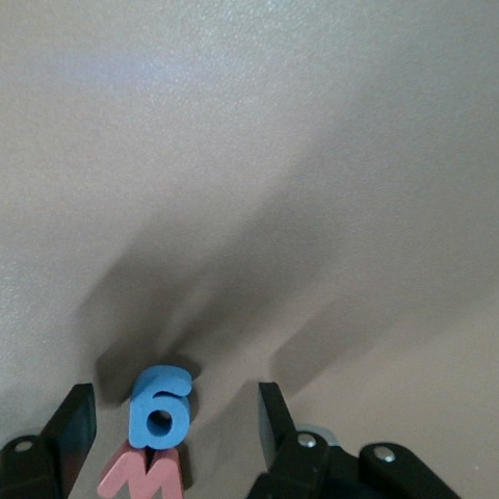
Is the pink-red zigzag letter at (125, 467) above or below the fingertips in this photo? Below
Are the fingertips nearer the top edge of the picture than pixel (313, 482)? Yes
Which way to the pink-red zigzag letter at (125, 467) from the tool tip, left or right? Left
